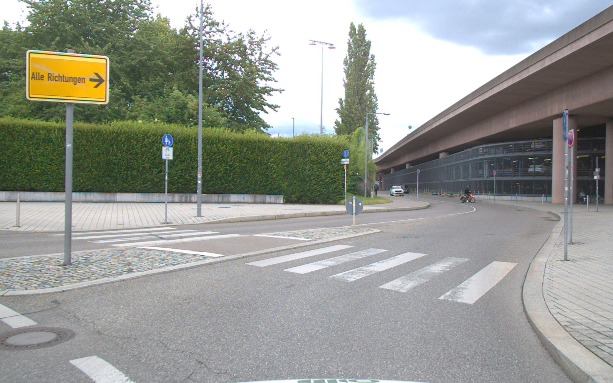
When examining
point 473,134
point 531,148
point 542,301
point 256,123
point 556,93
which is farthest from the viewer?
point 473,134

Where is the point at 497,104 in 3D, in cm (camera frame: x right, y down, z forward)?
(2087, -900, 5793)

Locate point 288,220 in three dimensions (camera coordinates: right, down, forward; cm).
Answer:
(-93, 124, 2128)

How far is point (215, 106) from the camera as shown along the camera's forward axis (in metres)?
30.2

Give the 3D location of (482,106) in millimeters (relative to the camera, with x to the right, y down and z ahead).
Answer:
(20041, -9096, 60348)

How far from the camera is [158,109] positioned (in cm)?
3070

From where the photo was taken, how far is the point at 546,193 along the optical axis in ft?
182

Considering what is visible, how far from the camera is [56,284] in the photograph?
7448mm

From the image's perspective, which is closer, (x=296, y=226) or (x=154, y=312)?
(x=154, y=312)

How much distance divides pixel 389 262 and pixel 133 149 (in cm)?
2050

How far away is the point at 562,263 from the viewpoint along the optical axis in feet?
32.5

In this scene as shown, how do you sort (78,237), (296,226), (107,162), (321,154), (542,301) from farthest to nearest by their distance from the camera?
(321,154)
(107,162)
(296,226)
(78,237)
(542,301)

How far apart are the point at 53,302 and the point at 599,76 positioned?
141 ft

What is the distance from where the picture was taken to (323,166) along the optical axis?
31.4 m

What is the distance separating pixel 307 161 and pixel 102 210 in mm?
12710

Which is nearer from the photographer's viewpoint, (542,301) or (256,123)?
(542,301)

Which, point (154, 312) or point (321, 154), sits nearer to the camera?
point (154, 312)

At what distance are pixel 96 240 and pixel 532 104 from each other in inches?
1938

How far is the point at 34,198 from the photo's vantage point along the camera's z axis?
2530 centimetres

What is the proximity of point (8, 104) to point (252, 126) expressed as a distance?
46.3 ft

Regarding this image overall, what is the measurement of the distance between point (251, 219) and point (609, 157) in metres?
39.8

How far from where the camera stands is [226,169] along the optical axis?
1145 inches

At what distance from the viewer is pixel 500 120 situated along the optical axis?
203 feet
